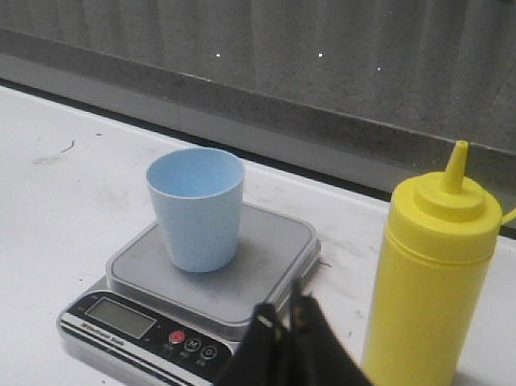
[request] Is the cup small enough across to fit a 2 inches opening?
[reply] No
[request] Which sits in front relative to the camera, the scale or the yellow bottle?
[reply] The yellow bottle
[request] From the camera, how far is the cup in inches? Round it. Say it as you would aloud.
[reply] Seventeen inches
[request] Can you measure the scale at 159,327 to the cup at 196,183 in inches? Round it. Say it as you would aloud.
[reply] Five inches
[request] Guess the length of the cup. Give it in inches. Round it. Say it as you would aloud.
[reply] Four inches
